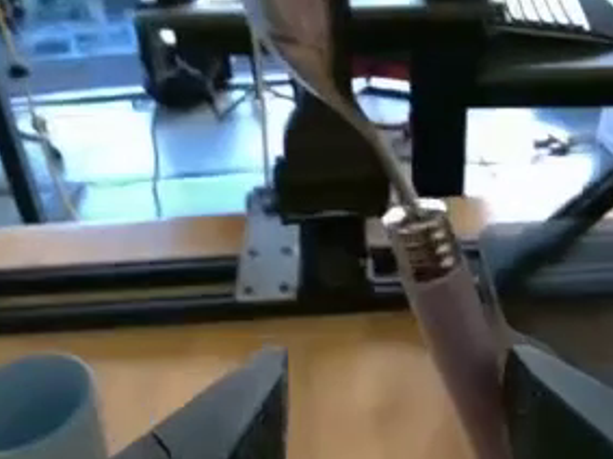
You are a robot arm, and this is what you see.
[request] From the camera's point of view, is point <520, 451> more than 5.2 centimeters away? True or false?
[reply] true
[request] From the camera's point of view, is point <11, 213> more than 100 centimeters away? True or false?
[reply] true
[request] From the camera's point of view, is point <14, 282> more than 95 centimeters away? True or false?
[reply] false
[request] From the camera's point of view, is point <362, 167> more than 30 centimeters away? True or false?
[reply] true
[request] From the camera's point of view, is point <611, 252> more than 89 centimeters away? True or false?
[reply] false
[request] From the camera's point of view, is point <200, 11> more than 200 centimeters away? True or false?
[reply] false
